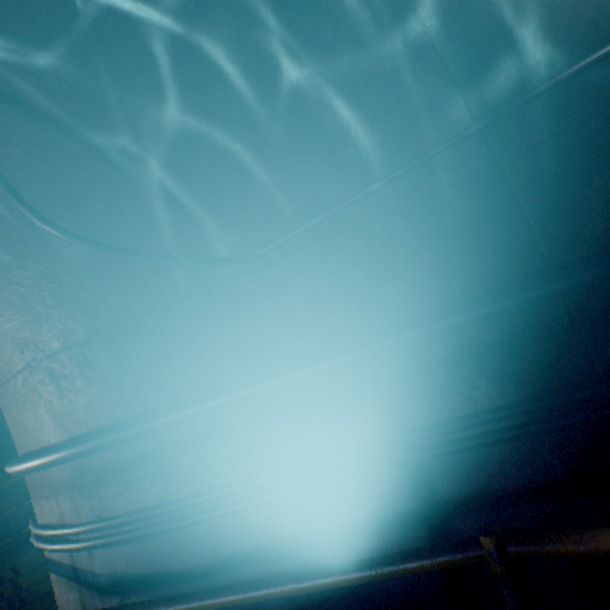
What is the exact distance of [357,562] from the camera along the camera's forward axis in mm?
1166

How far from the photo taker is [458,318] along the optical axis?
86.0 inches

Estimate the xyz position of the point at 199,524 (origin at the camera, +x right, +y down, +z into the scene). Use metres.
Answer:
(-0.59, 1.23, 2.95)

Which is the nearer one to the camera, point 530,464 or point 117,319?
point 530,464

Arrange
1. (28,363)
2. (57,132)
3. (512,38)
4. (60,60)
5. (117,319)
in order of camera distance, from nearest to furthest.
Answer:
(512,38)
(60,60)
(57,132)
(117,319)
(28,363)

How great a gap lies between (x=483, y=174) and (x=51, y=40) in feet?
6.96

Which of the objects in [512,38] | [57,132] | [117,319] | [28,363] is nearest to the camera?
[512,38]

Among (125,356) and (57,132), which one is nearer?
(57,132)

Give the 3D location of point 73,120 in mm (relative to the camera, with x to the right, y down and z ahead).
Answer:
(-1190, -965, 2419)

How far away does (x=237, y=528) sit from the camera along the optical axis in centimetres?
287

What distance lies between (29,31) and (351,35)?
4.85 feet

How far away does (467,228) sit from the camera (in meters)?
2.20

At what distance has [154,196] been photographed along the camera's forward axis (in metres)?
2.63

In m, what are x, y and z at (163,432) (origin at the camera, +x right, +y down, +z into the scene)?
(-0.83, 0.73, 2.99)

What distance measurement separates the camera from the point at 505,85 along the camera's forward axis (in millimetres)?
1907

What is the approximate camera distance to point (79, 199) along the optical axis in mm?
2691

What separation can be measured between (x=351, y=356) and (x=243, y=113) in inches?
53.2

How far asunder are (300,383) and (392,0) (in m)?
1.93

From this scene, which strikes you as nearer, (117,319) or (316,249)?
(316,249)

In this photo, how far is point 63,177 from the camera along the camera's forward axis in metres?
2.62

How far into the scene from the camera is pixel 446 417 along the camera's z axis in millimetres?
2381

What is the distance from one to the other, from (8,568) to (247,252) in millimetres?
8859

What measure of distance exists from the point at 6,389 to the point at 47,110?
235 cm
